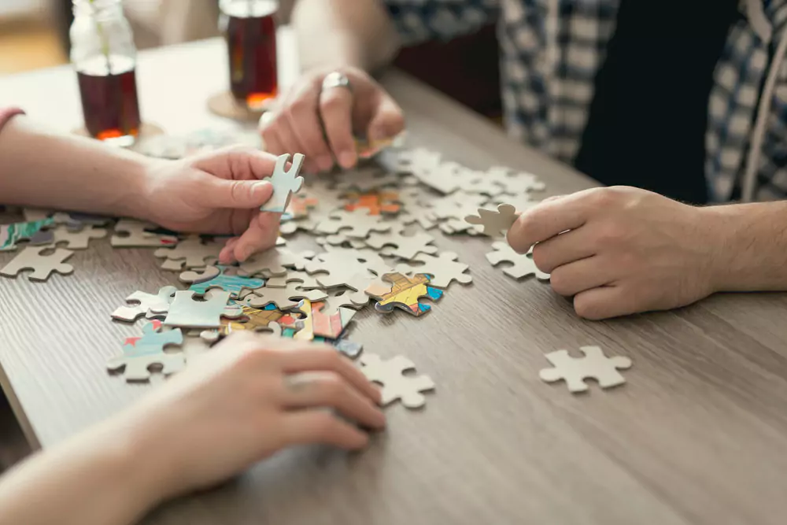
[request] How long do you think the wooden coaster seen at (142, 131) is? [millimetres]
[reply] ~90mm
[request] How far away from the viewer does the wooden coaster seen at (142, 131) sit? [millimetres]
[reply] ~1165mm
